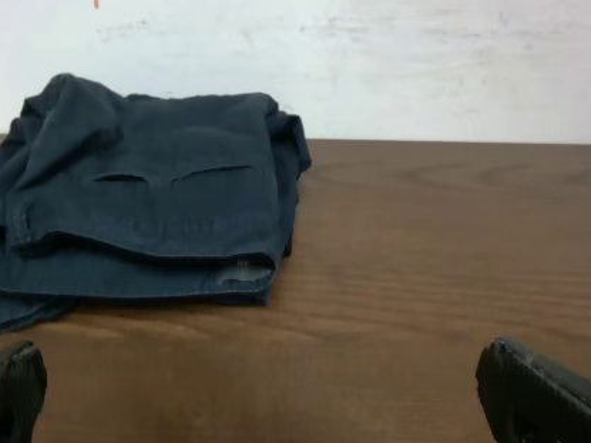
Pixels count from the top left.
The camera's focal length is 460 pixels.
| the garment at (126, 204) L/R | Left. |
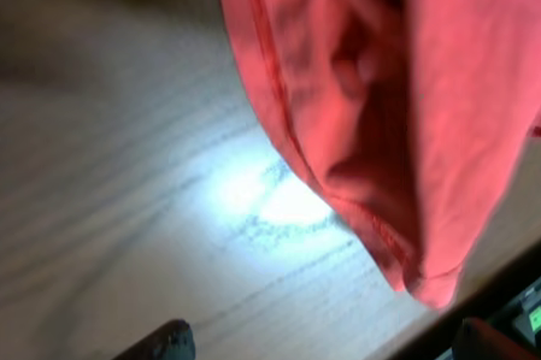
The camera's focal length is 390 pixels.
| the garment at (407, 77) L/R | Right. |
